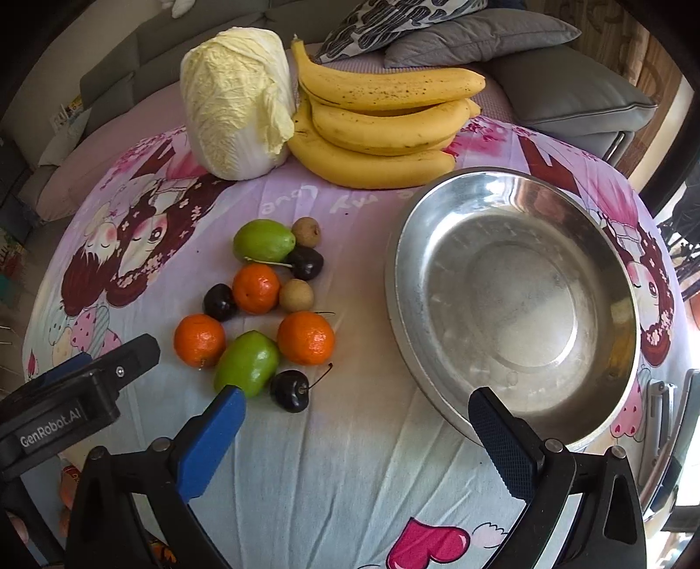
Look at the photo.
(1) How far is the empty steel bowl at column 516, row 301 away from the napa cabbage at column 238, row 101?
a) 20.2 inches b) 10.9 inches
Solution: b)
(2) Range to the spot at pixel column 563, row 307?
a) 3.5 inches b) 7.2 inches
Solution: b)
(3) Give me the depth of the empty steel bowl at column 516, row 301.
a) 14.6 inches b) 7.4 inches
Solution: b)
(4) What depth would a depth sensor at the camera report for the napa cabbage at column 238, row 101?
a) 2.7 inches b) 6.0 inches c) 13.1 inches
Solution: b)
